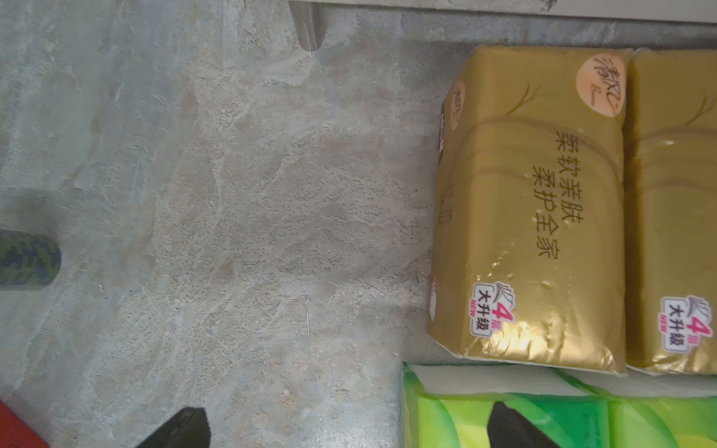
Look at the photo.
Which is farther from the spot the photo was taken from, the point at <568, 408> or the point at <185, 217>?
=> the point at <185, 217>
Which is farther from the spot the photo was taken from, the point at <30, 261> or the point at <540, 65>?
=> the point at <30, 261>
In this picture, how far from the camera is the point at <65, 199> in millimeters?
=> roughly 229 mm
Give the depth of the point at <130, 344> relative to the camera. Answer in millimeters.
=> roughly 213 mm
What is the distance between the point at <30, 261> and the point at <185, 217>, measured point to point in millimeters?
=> roughly 100 mm
